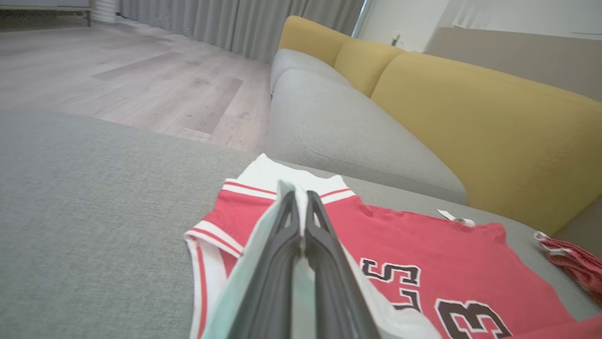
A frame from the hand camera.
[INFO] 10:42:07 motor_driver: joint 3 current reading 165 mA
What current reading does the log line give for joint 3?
The log line gives a current of 165 mA for joint 3.
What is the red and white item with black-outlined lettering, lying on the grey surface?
Jersey
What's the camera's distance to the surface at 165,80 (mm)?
1513mm
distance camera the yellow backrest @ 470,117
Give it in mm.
770mm
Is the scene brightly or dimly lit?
The scene is brightly lit.
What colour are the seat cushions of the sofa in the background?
The seat cushions are light grey.
